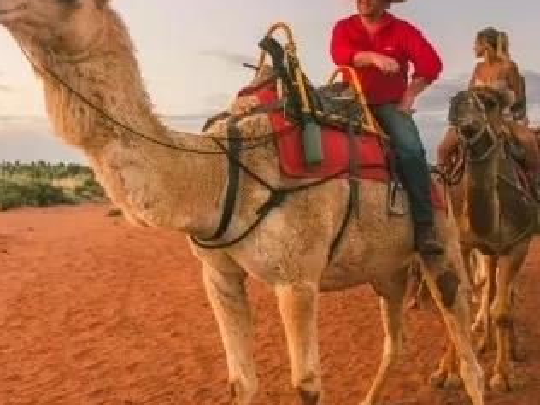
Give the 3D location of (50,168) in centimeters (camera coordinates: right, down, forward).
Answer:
(-2893, -463, 8013)

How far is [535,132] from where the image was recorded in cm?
763

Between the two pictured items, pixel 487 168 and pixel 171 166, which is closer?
pixel 171 166

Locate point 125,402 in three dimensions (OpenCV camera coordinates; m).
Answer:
(-1.54, 2.13, 6.63)

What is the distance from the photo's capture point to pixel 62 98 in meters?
3.26

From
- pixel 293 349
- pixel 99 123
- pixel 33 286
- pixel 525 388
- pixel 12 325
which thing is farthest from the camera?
pixel 33 286

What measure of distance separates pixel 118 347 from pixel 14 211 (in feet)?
73.0

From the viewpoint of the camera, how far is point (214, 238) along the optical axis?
12.3 feet

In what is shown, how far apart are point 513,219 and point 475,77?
6.43ft

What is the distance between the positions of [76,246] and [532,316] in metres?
12.9

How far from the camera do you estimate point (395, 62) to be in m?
4.24

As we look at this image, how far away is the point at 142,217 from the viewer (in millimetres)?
3485

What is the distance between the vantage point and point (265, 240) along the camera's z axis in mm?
3771

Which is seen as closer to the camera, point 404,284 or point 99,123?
point 99,123

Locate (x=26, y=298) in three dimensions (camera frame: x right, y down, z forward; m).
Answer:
(-4.56, 1.77, 11.52)

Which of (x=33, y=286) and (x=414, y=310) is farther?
(x=33, y=286)

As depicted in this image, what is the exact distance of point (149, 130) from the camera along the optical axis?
351 cm

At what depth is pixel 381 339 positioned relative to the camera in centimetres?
864

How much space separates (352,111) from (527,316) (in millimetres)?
6617

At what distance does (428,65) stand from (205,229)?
2.14m

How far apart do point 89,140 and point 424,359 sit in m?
5.61

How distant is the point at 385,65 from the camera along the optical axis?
4189 millimetres

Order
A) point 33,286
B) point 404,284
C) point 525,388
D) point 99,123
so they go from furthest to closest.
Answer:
point 33,286, point 525,388, point 404,284, point 99,123
